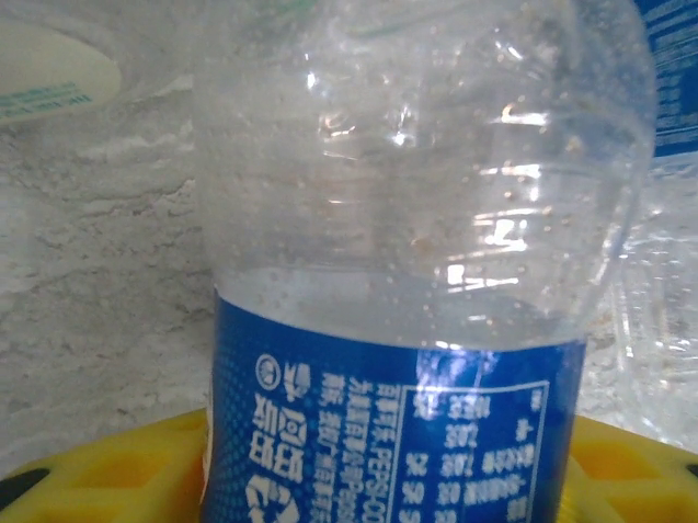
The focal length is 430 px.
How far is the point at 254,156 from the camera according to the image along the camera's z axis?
9.7 centimetres

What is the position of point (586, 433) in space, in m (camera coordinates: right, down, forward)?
(0.040, 0.029, 0.071)

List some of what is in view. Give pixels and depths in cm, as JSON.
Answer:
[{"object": "grey marbled tabletop", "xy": [98, 284], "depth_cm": 9.1}, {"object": "dark blue printed label", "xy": [393, 421], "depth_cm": 4.9}]

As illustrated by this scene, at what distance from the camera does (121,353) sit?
0.092 metres

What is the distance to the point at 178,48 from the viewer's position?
0.304 feet

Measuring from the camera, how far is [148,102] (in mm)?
92

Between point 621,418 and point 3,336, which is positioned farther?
point 621,418

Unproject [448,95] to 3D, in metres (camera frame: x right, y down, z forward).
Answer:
(0.025, -0.041, 0.106)

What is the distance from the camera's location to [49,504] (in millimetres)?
57

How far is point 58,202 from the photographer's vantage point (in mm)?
89

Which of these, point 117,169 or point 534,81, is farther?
point 534,81

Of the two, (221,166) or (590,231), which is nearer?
(221,166)

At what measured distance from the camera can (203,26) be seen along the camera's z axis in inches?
3.69

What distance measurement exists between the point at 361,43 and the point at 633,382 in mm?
120

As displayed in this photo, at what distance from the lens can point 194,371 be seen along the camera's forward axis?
96 millimetres

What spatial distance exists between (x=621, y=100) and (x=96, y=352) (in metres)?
0.147

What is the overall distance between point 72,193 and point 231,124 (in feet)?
0.118
